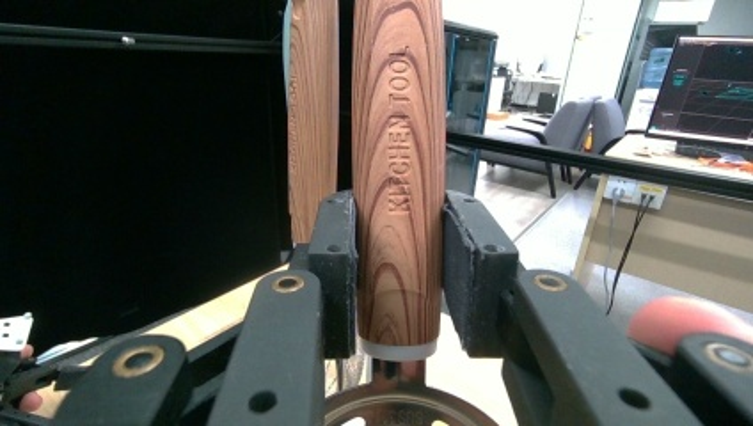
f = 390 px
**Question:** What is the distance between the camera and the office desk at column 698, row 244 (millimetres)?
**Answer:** 1231mm.

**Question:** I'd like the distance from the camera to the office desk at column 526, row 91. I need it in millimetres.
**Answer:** 4298mm.

